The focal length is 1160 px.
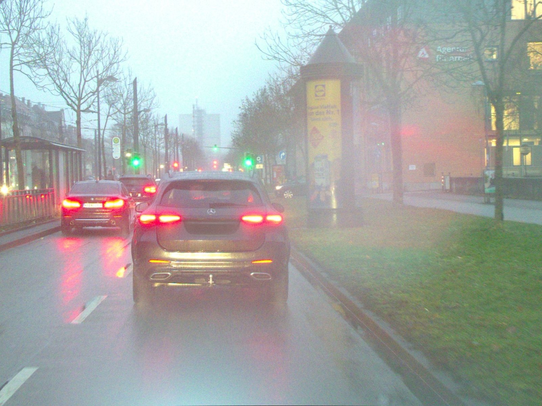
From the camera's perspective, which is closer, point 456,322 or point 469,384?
point 469,384

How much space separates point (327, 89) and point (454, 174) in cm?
3450

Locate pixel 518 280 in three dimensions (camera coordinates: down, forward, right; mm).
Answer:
(982, 14747, 3138)

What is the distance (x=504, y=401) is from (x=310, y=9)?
31648mm

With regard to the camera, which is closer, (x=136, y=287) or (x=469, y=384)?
(x=469, y=384)

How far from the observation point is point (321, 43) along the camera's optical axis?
100 feet

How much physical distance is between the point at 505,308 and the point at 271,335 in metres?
2.59

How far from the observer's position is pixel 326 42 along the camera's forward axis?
37.1m

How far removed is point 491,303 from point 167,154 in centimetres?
390

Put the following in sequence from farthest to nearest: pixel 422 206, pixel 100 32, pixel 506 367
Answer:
1. pixel 100 32
2. pixel 422 206
3. pixel 506 367

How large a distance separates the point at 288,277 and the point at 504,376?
16.8 feet

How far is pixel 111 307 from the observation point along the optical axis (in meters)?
12.8

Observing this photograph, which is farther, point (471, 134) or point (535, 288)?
point (471, 134)

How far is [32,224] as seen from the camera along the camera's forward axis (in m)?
30.6

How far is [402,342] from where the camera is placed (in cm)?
1008

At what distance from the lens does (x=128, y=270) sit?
12834mm

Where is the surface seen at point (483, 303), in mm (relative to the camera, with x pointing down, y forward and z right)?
(1080, 12544, 2295)

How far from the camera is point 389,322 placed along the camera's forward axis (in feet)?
37.3

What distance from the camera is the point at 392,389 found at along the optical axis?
27.8 ft

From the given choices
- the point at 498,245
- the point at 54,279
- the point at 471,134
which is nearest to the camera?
the point at 54,279

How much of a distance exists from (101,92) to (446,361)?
43.3 meters

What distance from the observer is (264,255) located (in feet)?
42.4

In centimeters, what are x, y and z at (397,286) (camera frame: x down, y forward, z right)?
(104, 1461, 159)
